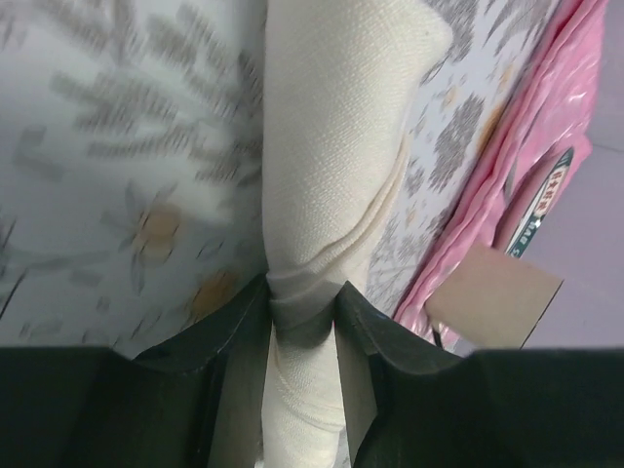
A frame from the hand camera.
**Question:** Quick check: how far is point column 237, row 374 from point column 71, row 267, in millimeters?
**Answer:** About 50 millimeters.

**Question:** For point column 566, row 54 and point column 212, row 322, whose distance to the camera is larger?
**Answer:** I think point column 566, row 54.

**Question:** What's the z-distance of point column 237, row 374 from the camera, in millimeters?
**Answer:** It's 72 millimeters away.

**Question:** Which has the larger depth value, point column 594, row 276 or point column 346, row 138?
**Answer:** I think point column 594, row 276.

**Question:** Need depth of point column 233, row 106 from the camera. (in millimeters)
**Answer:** That's 103 millimeters.

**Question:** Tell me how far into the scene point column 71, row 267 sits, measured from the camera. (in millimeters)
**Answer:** 90 millimeters from the camera.

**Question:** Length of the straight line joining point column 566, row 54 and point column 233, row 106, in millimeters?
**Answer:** Approximately 269 millimeters.

